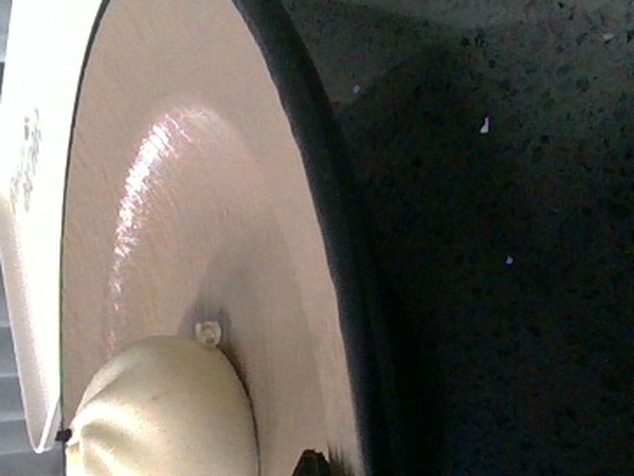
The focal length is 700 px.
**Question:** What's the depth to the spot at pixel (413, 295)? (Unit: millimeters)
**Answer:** 157mm.

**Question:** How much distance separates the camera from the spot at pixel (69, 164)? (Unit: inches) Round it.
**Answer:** 9in.

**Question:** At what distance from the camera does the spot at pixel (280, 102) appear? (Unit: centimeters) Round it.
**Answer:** 9cm.

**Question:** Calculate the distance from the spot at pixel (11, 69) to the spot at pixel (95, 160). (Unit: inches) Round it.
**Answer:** 14in.

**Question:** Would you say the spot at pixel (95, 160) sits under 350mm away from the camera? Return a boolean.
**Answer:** True

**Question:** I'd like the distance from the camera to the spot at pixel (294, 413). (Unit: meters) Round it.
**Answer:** 0.14m.

